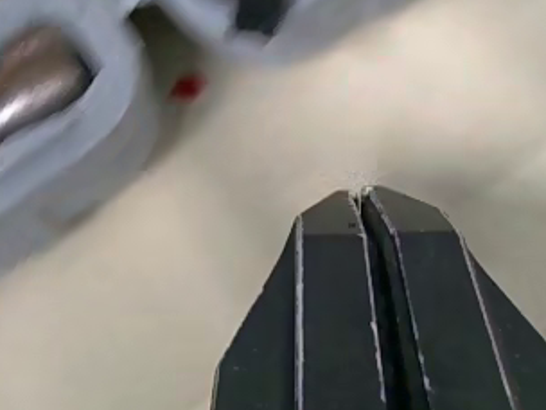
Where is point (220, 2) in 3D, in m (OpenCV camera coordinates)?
(-0.009, -0.034, 0.115)

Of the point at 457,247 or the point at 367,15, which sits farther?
the point at 367,15

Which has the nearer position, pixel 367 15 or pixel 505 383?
pixel 505 383

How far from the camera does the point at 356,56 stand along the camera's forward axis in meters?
0.122

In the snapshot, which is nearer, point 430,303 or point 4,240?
point 430,303

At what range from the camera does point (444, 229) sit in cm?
8.0

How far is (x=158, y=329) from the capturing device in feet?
0.379

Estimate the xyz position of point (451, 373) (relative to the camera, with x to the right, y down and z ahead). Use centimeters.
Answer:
(1.5, 1.4, 6.1)

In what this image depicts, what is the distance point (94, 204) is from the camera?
12.1 centimetres

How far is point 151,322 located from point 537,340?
6.7 centimetres

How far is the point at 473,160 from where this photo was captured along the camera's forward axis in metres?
0.113

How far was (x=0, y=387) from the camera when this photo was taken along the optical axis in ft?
0.388

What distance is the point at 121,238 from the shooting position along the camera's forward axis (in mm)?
122

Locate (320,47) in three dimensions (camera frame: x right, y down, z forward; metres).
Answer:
(0.008, -0.028, 0.122)

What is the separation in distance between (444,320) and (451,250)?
1.2cm

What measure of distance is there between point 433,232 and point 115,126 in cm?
5.5

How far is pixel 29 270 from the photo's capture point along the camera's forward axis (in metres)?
0.124

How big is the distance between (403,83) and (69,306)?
0.223 ft

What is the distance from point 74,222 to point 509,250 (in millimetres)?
73

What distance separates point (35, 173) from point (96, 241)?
18 mm

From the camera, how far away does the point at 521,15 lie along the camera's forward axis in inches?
4.68
